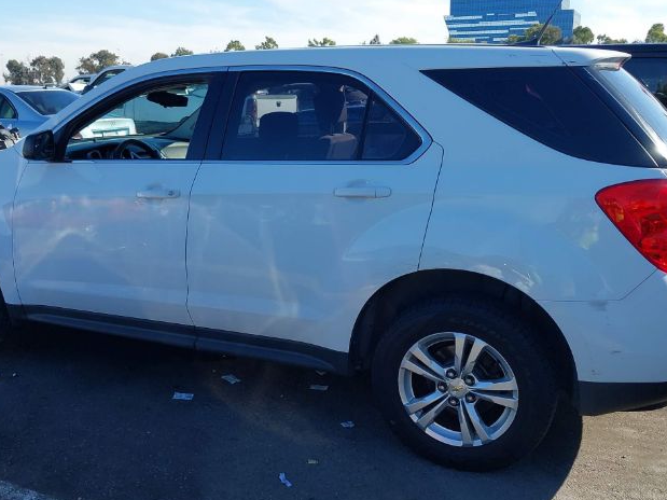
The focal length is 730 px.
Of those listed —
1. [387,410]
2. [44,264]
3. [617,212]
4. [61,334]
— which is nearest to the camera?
[617,212]

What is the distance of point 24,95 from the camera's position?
11.0 m

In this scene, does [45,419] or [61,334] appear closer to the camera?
[45,419]

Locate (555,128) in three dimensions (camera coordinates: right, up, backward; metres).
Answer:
(0.96, 0.53, -3.23)

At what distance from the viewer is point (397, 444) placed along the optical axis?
376 cm

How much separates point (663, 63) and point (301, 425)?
5.72 meters

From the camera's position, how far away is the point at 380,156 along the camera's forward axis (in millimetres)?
3490

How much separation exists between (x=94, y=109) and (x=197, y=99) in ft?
2.07

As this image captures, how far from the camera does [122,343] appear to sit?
512 cm

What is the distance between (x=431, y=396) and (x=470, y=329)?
1.35 feet

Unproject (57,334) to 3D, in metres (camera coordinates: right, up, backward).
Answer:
(-2.03, -0.62, -5.29)

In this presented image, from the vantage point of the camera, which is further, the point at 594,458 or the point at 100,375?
the point at 100,375

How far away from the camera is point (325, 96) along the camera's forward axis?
12.1 ft

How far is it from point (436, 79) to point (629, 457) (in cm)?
208

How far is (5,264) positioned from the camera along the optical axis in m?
4.43

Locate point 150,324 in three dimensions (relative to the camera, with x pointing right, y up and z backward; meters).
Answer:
(-1.04, -0.42, -4.10)

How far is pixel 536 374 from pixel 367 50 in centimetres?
175

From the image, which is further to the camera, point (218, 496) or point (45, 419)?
point (45, 419)

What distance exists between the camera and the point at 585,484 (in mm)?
3404

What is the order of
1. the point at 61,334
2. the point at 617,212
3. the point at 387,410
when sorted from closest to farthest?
the point at 617,212 → the point at 387,410 → the point at 61,334

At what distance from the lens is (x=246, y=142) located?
3.81 m

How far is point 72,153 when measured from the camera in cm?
453

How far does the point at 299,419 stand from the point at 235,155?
148cm
